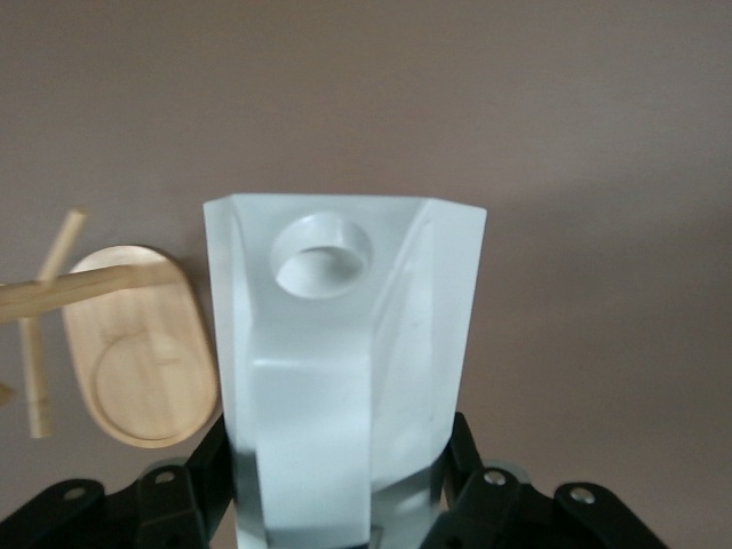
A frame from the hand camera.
Which sits closer to the camera, the cup at (x=342, y=365) or the surface at (x=60, y=452), in this frame?
A: the cup at (x=342, y=365)
B: the surface at (x=60, y=452)
A

Is the rack at (x=127, y=344) more remote from the camera than the surface at (x=588, y=533)?
A: Yes
B: No
A

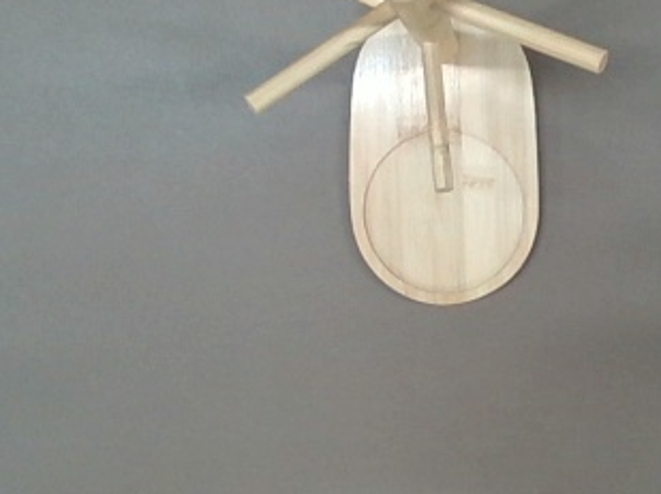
Which sits closer to the camera, the bamboo rack at (x=439, y=93) or the surface at (x=437, y=418), in this frame?
A: the bamboo rack at (x=439, y=93)
B: the surface at (x=437, y=418)
A

